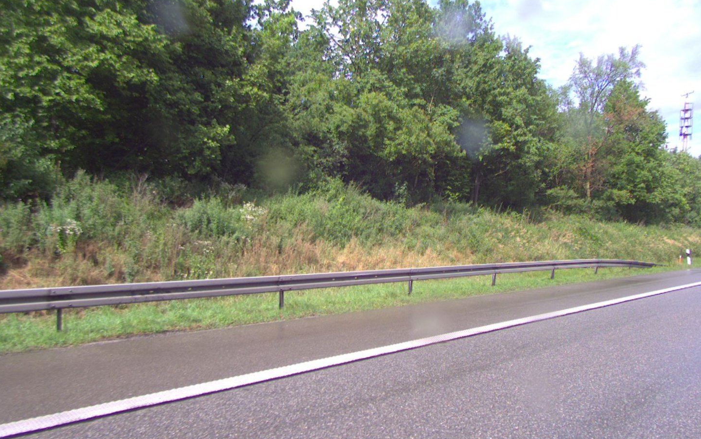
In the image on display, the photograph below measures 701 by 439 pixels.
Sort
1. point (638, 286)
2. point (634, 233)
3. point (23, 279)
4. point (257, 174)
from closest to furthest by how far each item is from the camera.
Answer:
point (23, 279) < point (638, 286) < point (257, 174) < point (634, 233)

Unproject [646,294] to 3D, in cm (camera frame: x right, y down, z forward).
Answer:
(813, 198, 1351)

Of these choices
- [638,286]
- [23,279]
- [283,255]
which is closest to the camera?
[23,279]

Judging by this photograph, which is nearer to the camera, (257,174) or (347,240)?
(347,240)

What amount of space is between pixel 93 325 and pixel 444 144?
17012 mm

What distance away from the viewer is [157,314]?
8464 millimetres

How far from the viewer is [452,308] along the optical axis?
10330mm

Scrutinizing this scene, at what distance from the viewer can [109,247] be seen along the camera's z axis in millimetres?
11099

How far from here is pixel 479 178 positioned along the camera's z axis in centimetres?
2764

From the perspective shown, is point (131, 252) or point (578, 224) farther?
point (578, 224)

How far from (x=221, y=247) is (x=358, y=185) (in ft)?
33.4

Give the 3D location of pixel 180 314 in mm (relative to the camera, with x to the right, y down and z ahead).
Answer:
(-3082, 1654, 8534)

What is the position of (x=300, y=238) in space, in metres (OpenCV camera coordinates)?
(-1.51, 0.54, 14.48)

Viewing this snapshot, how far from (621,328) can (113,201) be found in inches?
448

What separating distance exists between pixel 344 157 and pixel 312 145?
6.43ft

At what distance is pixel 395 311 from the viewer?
982 cm

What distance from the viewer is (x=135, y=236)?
1157 cm

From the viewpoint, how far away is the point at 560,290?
14251mm

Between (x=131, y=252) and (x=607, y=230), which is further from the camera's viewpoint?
(x=607, y=230)

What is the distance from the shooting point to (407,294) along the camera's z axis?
473 inches

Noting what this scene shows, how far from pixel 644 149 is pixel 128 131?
1869 inches

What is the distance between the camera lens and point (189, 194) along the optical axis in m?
14.8

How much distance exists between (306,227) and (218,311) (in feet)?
23.2
